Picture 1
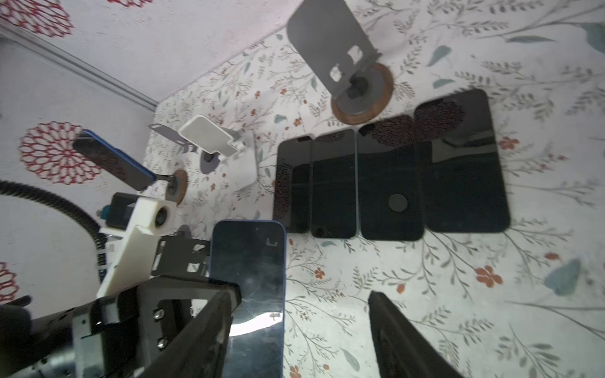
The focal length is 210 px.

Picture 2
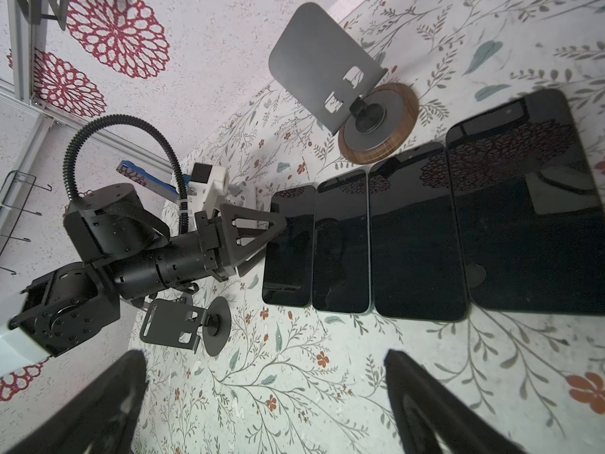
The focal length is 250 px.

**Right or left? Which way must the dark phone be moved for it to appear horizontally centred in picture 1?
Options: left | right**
left

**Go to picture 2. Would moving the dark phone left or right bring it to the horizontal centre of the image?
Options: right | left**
left

